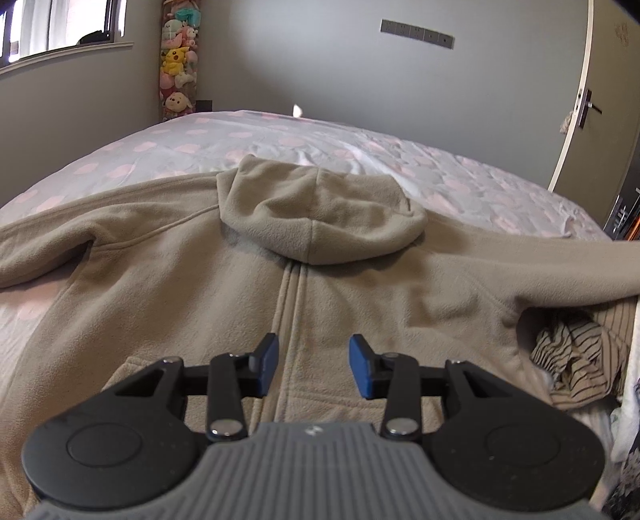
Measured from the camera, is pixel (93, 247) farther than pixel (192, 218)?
no

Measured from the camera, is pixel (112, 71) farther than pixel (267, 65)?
no

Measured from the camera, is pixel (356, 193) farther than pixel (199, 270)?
yes

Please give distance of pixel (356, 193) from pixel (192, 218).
around 9.2 inches

